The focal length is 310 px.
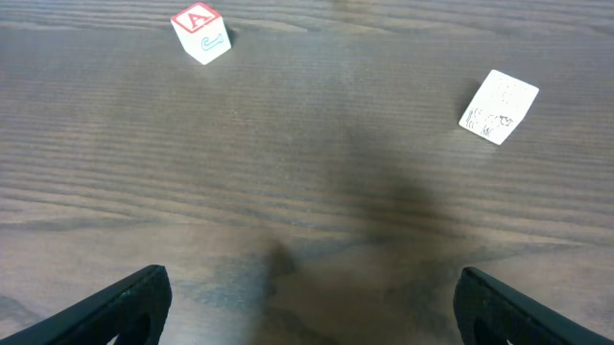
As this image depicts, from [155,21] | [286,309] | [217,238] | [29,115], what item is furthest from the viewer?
[155,21]

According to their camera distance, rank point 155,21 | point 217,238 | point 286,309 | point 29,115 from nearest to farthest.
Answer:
point 286,309
point 217,238
point 29,115
point 155,21

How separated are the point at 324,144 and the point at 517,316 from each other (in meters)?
0.162

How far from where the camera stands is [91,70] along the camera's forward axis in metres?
0.264

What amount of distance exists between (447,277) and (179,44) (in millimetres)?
277

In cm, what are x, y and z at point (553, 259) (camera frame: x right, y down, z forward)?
(13.6, 4.8, 17.3)

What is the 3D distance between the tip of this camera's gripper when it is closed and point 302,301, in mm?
82

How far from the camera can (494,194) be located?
193 mm

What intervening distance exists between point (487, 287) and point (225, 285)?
137mm

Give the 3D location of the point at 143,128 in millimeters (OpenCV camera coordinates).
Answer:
(-124, -33, 231)

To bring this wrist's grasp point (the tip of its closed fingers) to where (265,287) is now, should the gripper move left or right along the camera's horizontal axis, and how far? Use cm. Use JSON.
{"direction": "left", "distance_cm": 2.4}

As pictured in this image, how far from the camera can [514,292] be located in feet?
0.247

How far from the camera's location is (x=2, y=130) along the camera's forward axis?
0.236m

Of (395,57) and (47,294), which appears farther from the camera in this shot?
(395,57)

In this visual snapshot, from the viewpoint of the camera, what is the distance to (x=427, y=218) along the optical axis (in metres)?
0.187

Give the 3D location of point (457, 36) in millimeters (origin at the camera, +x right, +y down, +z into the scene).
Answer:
(125, -116, 262)

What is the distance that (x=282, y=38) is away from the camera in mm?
272

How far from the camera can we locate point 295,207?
0.195 meters

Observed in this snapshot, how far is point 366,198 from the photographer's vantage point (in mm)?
195

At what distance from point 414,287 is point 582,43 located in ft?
0.818

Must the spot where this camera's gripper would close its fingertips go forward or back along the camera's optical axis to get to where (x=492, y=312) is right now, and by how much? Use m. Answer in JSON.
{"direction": "back", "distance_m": 0.019}

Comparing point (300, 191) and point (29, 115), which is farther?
point (29, 115)

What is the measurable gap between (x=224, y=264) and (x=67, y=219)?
11.1 centimetres

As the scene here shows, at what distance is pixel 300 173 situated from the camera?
0.677 feet

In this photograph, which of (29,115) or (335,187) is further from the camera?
(29,115)

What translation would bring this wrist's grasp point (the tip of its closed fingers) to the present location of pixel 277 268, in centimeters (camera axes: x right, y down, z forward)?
(-1.7, 2.1, 8.2)

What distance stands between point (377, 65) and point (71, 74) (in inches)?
10.16
